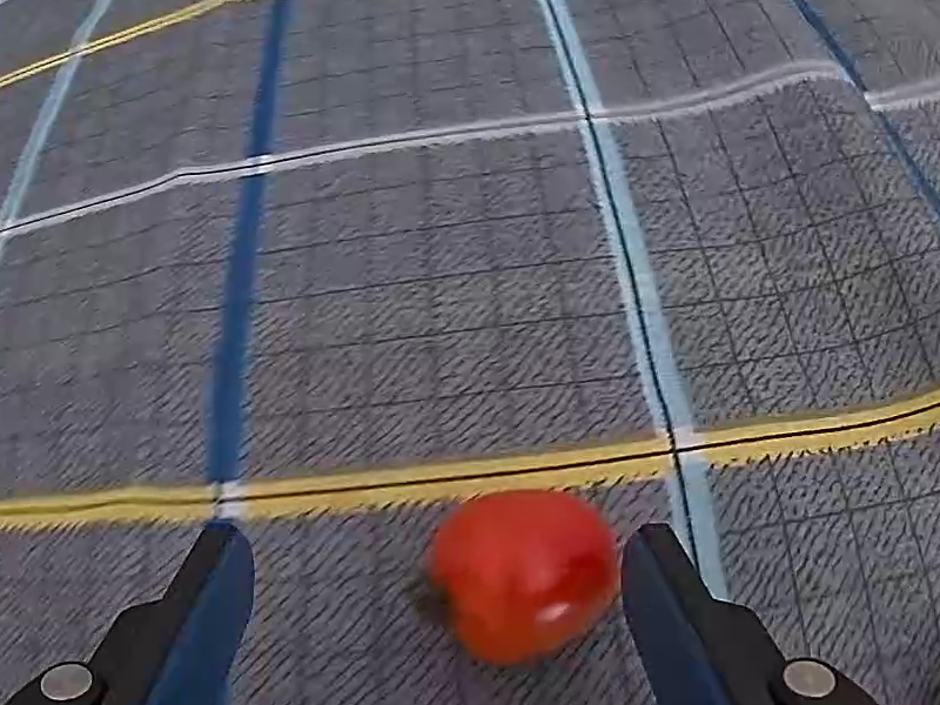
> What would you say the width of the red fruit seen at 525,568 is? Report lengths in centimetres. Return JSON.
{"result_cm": 3.0}
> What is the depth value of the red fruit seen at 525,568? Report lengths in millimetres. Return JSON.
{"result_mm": 108}
